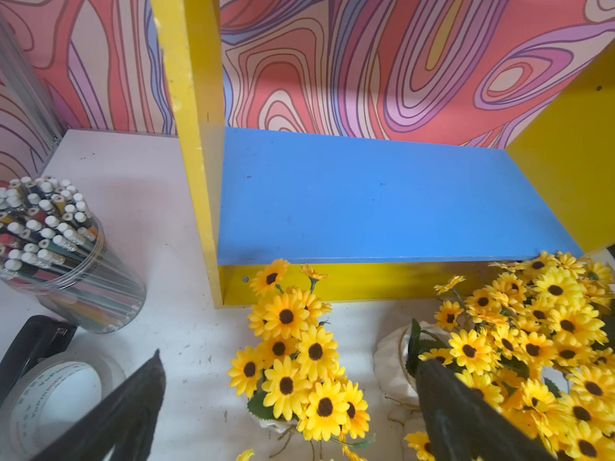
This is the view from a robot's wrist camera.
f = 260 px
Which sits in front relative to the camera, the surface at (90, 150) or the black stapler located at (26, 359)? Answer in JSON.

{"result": "black stapler located at (26, 359)"}

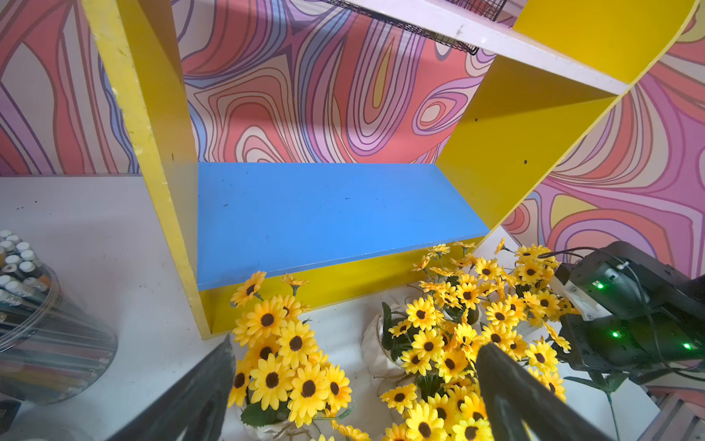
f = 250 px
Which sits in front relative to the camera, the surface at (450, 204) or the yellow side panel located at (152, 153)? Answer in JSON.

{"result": "yellow side panel located at (152, 153)"}

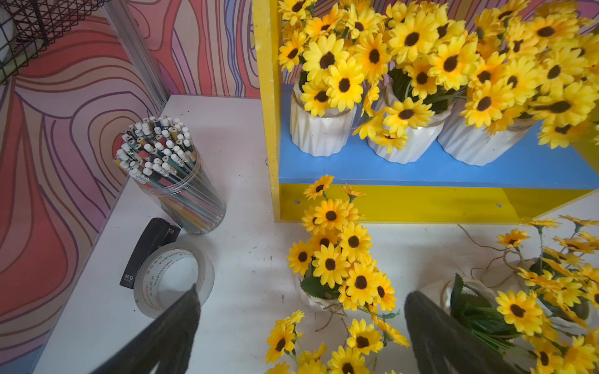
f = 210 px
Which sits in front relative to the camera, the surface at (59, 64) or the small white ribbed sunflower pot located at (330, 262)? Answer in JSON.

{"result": "small white ribbed sunflower pot located at (330, 262)"}

